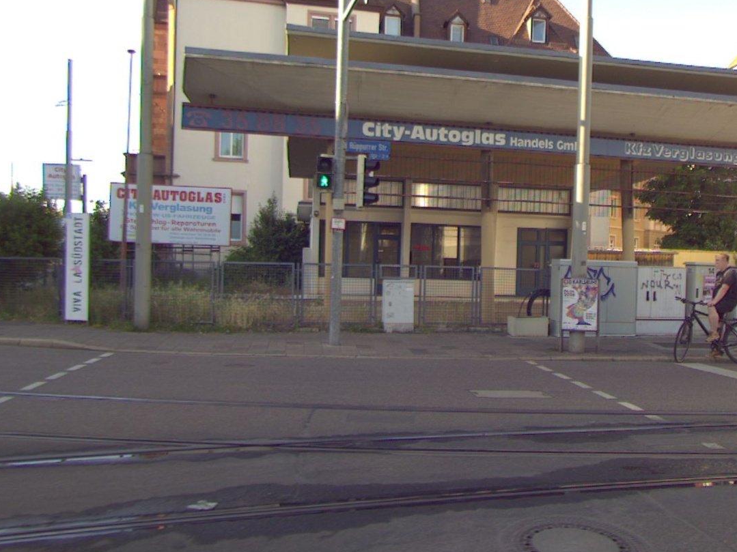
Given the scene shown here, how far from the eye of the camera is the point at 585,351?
1080cm

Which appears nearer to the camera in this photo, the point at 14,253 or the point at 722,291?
the point at 722,291

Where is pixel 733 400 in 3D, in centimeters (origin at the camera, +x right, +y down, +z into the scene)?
(390, 128, 685)

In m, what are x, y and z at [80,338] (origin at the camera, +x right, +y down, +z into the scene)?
(-4.51, 0.95, 11.23)

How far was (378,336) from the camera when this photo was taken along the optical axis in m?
11.7

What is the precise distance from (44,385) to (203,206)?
18.4m

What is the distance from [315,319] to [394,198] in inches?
490

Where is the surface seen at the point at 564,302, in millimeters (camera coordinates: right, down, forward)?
(3441, 446, 11507)

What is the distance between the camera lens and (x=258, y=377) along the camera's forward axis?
7800 mm

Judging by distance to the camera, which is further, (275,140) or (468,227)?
(275,140)

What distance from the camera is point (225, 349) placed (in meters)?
10.2

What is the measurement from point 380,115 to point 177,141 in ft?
66.8

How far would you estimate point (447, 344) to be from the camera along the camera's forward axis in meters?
11.2

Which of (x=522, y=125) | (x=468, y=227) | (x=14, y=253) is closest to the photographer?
(x=522, y=125)

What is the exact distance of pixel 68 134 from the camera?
25366 mm

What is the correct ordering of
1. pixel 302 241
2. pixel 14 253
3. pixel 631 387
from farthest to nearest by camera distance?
pixel 302 241, pixel 14 253, pixel 631 387

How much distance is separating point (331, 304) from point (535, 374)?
4348 mm

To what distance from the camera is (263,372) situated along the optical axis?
816 cm

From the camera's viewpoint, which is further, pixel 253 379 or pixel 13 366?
pixel 13 366

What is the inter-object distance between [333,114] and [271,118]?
125cm

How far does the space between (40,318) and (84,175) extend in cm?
1536

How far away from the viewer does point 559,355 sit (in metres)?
10.1

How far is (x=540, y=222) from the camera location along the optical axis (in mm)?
25994
